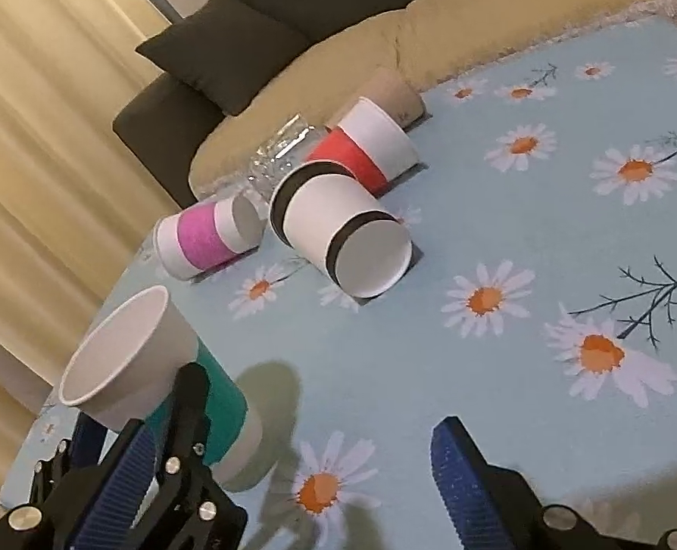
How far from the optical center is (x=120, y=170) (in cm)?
118.9

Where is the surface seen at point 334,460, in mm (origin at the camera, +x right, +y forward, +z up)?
(-1, 222, -93)

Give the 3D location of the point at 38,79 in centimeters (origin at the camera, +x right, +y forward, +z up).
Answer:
(-79.9, 99.9, 56.1)

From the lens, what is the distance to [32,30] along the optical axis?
99.4cm

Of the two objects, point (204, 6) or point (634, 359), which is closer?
point (634, 359)

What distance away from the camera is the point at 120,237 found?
45.23 inches

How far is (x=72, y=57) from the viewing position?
1106 millimetres

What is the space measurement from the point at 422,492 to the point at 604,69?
379 millimetres

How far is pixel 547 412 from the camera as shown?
17.9cm

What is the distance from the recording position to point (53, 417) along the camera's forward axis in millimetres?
451

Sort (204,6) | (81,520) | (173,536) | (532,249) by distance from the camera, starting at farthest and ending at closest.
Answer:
(204,6) → (532,249) → (173,536) → (81,520)

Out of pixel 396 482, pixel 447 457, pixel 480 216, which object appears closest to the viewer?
pixel 447 457

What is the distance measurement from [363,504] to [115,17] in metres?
1.693

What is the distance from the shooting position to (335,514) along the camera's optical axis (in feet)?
0.648

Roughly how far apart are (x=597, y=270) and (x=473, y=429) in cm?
10.4

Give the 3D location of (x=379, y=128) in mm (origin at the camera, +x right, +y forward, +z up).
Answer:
(33, 350, 114)

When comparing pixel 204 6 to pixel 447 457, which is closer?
pixel 447 457

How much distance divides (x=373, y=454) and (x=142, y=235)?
1157 mm

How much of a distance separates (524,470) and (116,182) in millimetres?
1265

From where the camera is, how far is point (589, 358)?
18.4cm

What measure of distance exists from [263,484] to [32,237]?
0.976 meters

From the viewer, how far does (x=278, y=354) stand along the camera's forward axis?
312 millimetres
